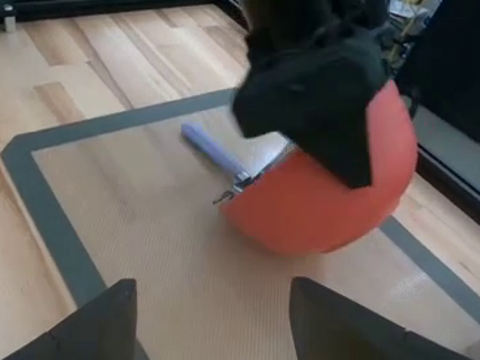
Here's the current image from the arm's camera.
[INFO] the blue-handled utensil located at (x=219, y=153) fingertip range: 32 cm
